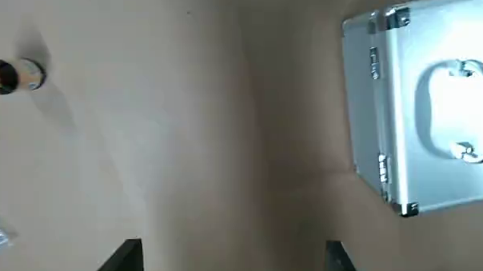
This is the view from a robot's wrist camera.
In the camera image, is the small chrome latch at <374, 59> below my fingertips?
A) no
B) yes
A) no
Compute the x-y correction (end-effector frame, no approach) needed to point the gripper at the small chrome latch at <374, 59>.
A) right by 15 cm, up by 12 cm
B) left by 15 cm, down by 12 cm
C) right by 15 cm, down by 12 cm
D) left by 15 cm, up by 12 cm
A) right by 15 cm, up by 12 cm
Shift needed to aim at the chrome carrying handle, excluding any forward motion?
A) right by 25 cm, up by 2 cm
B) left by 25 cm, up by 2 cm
A) right by 25 cm, up by 2 cm
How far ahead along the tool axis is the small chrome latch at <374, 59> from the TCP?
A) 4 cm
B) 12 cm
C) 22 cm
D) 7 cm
C) 22 cm
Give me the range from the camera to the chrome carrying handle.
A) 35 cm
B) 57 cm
A) 35 cm
